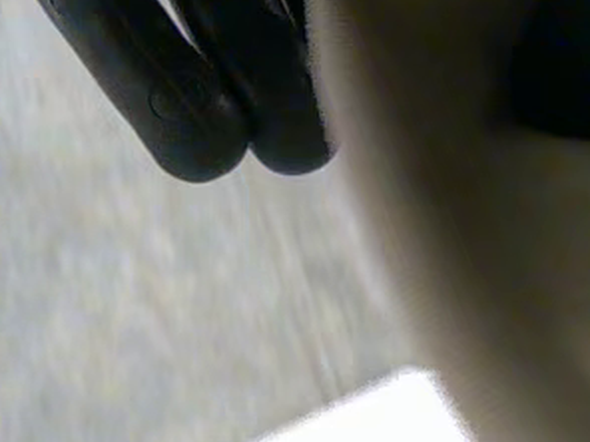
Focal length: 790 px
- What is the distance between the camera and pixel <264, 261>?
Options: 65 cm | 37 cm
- 65 cm
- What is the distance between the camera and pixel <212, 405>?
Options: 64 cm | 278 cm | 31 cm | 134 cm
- 64 cm
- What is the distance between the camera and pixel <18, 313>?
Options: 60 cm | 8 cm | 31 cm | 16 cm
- 60 cm
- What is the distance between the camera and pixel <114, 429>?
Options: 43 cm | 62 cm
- 62 cm
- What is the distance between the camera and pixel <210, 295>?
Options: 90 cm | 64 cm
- 64 cm
